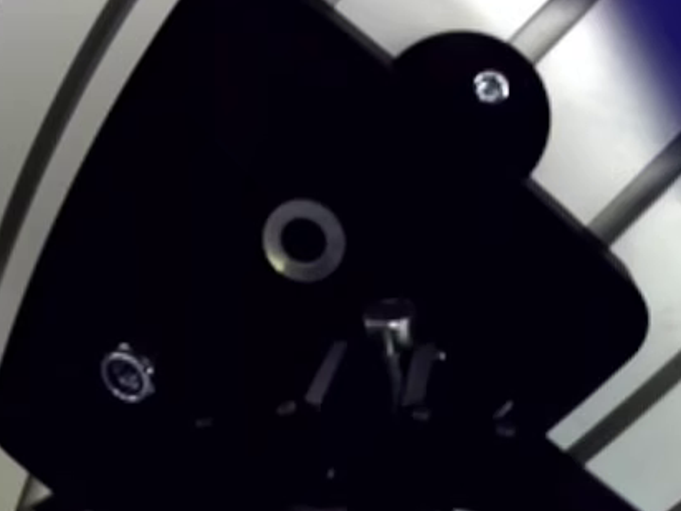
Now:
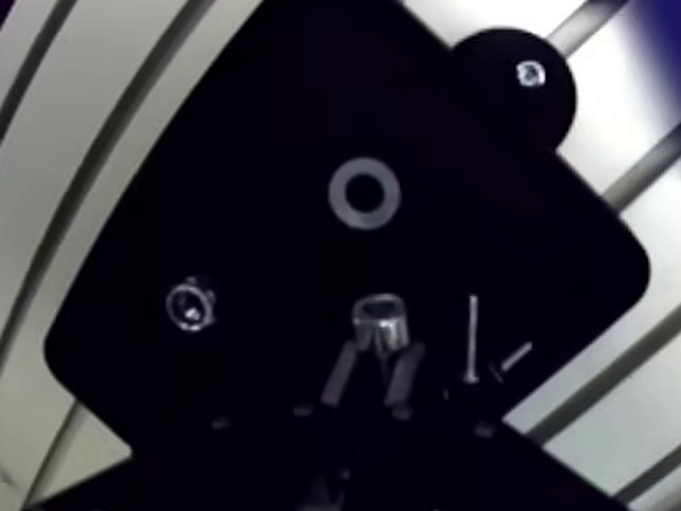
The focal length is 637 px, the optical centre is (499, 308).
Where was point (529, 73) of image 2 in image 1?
[490, 86]
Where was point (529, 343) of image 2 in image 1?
[510, 402]
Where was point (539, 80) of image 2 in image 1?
[502, 93]
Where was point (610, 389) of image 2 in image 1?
[608, 442]
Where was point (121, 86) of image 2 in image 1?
[33, 130]
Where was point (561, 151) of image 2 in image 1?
[535, 176]
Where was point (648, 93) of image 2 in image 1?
[639, 100]
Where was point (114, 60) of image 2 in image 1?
[23, 101]
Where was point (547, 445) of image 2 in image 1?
hidden
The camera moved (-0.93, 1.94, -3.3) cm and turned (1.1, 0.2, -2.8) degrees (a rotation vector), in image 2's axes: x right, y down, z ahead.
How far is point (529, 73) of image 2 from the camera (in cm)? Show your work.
In image 1: (490, 86)
Lens distortion: too large to triangulate
Depth by eye ≈ 18.1 cm
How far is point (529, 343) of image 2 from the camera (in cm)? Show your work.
In image 1: (510, 402)
Lens distortion: small
Without the rotation = (510, 402) rotated by (-1.1, -0.2, 2.8) degrees = (503, 415)
Parallax in y = 415 - 343 = 72 px
Pixels from centre = 415 - 308 = 107 px
Depth = (focal length · move down - pixels from centre · move ahead) / parallax = (637 · 1.94 - 107 · (-3.3)) / 72 = (1235.78 - (-353.1)) / 72 = 1588.88 / 72 = 22.1 cm
